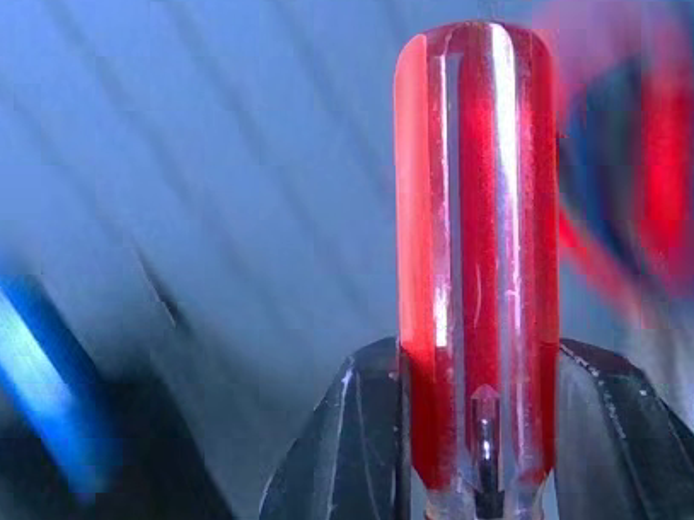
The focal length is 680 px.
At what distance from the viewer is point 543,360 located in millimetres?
92

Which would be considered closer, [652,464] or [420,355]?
[652,464]

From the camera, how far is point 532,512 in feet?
0.30

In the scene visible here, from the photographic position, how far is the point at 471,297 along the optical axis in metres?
0.09

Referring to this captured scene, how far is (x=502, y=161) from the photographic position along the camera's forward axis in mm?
91

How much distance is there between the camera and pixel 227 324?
0.23 m

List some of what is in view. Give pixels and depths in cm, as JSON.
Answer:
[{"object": "red-handled screwdriver", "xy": [473, 317], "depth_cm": 9.1}]

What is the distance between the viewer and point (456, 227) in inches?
3.63

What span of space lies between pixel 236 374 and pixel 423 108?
0.532 feet

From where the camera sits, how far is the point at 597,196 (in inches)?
8.33

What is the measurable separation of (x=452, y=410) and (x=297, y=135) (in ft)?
0.45

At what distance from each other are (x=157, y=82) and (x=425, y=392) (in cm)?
15.0

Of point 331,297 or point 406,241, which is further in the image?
point 331,297

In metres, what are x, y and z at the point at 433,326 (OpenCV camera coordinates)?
(0.012, 0.009, 0.094)

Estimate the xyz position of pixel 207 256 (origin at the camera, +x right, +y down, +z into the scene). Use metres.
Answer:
(-0.045, -0.001, 0.225)

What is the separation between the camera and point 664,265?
218 millimetres

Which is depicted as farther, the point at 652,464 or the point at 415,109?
the point at 415,109

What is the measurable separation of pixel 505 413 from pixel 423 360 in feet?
0.04
